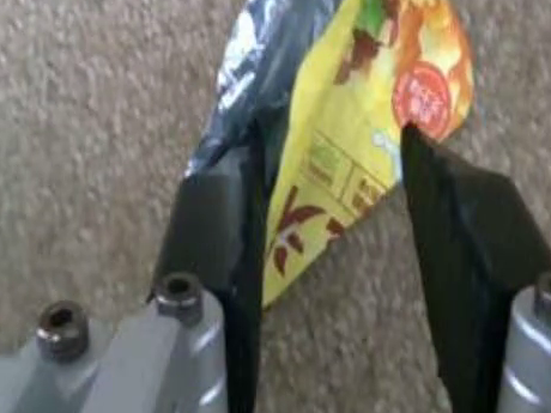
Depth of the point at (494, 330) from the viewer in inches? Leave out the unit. 3.6
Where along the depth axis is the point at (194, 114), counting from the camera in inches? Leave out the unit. 5.7
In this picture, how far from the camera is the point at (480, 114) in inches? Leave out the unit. 5.5
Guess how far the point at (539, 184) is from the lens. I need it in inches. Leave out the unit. 5.2
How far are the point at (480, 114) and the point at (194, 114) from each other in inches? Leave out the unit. 2.8
